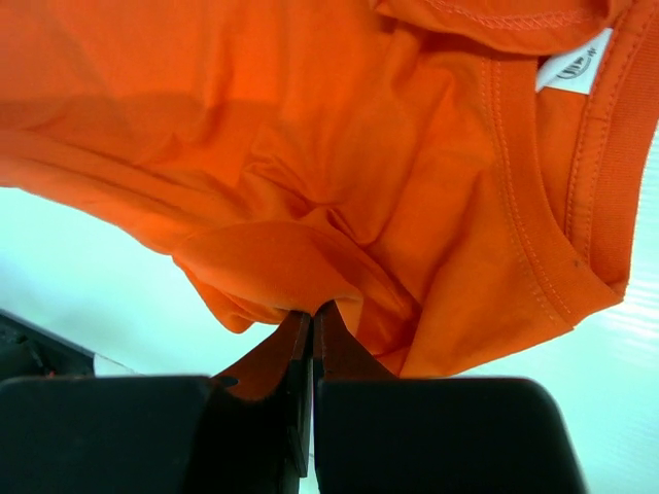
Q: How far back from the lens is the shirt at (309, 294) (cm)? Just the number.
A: 14.2
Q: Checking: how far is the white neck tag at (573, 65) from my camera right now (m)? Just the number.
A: 0.172
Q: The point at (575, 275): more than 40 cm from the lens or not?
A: no
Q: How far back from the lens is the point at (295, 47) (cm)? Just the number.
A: 21.6
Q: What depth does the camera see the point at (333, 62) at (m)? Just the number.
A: 0.213
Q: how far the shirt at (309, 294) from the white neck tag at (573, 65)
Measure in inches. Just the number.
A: 5.9
